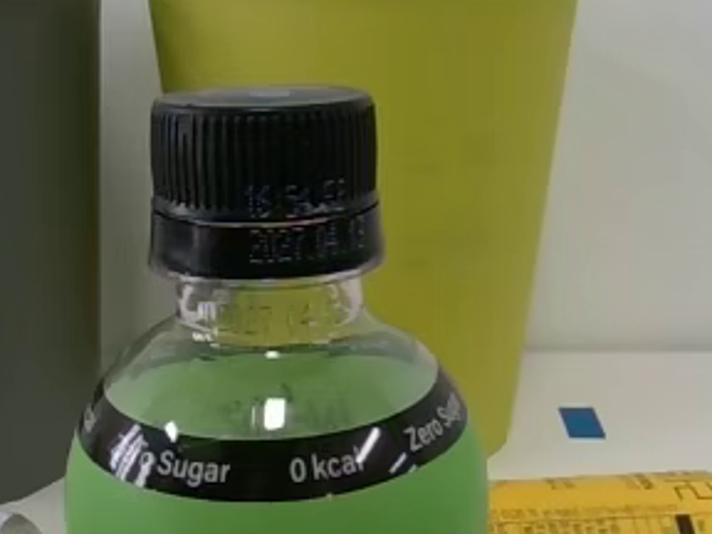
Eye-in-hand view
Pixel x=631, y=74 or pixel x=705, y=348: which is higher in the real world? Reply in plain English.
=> Pixel x=631, y=74 is higher.
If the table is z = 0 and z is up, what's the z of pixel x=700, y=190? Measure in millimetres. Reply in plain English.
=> Its height is 102 millimeters.
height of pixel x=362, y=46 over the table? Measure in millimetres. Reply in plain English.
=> It's 197 millimeters up.
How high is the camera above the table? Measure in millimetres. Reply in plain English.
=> The camera is at 224 millimeters.
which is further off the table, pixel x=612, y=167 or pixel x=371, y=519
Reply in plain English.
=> It's pixel x=371, y=519.
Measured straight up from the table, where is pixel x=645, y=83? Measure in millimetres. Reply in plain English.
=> It's 163 millimeters up.
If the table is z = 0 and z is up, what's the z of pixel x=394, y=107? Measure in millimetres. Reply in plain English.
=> It's 174 millimeters up.
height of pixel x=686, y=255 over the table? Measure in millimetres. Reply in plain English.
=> Its height is 62 millimeters.
